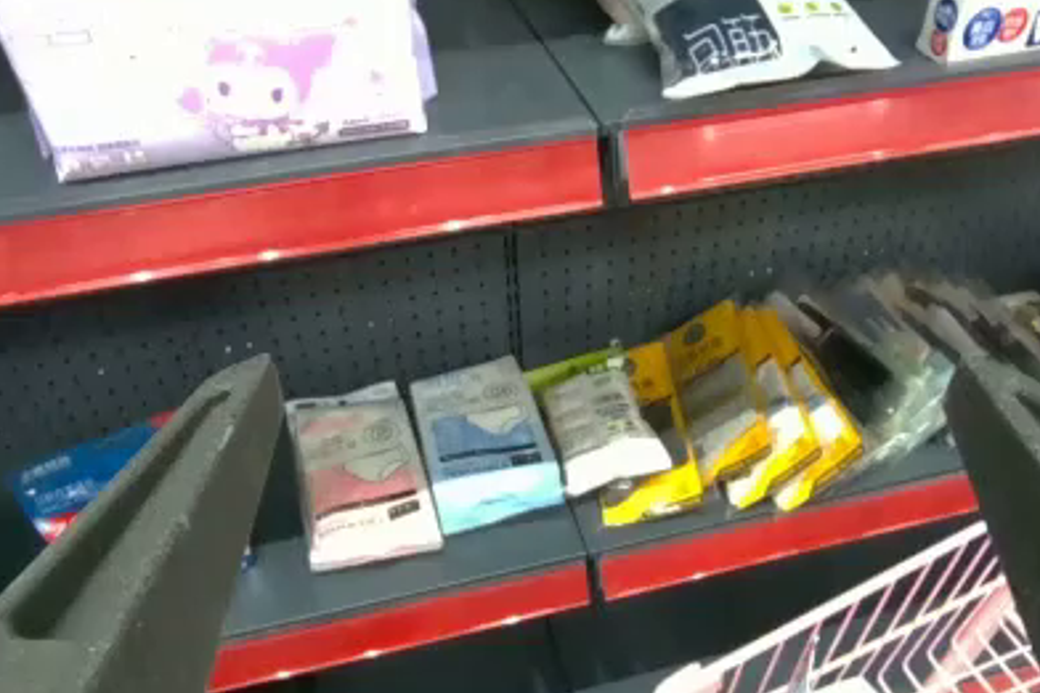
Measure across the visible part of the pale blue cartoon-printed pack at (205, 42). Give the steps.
Actual size ≈ 20.8 cm
Edges: (11, 64), (417, 18)
Apparent size = √((417 − 11)² + (64 − 18)²) = 409 px
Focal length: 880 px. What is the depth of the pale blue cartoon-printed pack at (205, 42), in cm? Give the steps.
Depth = focal length × actual size ÷ apparent size = 880 × 20.8 ÷ 409 = 44.8 cm
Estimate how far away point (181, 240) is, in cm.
48.5
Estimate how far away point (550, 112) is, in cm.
52.2
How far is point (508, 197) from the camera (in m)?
0.508
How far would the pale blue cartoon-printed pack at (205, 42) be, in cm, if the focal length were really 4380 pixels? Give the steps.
Depth = focal length × actual size ÷ apparent size = 4380 × 20.8 ÷ 409 = 222.7 cm
